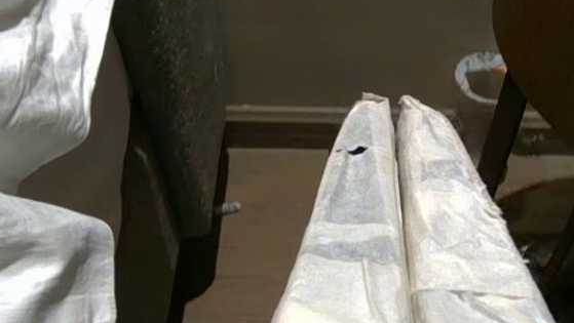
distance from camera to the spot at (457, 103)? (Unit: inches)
Roughly 38.5 inches.

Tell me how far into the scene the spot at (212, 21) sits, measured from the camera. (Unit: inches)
Roughly 30.9 inches.

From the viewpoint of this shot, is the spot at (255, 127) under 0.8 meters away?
No.

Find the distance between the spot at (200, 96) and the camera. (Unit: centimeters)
Roughly 71.8 centimeters.

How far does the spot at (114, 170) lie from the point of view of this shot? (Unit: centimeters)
Roughly 53.0 centimeters.

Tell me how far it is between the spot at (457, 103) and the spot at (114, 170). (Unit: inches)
Roughly 23.8 inches.

